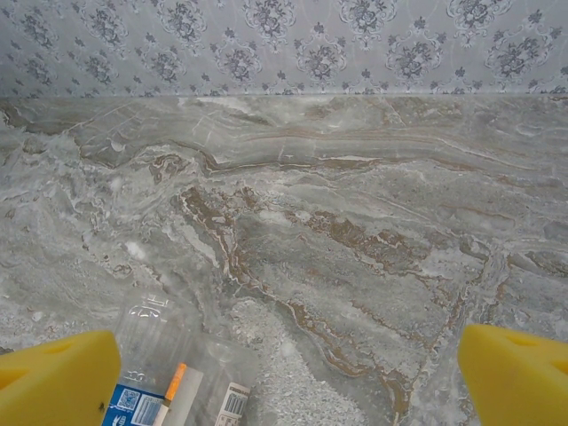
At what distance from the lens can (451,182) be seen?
14.29 inches

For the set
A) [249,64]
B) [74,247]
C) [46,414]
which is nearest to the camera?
[46,414]

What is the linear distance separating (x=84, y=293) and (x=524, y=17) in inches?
21.67

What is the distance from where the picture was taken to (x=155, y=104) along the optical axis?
518mm

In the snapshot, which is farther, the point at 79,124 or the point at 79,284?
the point at 79,124

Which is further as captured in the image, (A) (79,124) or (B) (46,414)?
(A) (79,124)

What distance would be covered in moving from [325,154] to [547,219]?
231 mm

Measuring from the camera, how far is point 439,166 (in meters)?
0.376

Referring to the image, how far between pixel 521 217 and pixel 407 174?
0.115m

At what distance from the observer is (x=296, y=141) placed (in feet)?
1.410

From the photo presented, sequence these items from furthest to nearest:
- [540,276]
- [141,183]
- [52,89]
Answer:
[52,89] → [141,183] → [540,276]

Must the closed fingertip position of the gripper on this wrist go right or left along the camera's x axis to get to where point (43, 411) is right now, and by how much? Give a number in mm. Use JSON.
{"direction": "left", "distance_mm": 49}

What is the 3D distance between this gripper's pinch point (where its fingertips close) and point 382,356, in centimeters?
22.1

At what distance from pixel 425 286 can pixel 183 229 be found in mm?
254

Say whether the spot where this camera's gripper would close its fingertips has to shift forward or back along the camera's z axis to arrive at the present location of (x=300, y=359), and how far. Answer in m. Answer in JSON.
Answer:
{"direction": "forward", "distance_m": 0.197}

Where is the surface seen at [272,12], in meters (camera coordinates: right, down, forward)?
(-0.016, -0.240, 0.412)

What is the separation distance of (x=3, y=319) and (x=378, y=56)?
0.520 metres

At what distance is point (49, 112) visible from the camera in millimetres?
554

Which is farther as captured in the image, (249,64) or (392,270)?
(249,64)

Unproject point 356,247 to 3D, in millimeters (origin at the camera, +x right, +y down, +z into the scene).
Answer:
(70, 33, 340)

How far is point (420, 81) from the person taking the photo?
0.452 meters

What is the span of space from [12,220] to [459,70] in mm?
592

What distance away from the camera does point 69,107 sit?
0.551 metres

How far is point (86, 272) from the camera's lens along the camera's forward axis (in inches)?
14.65

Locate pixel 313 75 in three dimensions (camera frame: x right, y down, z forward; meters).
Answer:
(0.039, -0.189, 0.475)

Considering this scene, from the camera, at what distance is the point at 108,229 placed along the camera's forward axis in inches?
15.77

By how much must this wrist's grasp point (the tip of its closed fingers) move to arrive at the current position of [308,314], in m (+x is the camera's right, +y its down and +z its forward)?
(0.020, 0.055, 0.217)
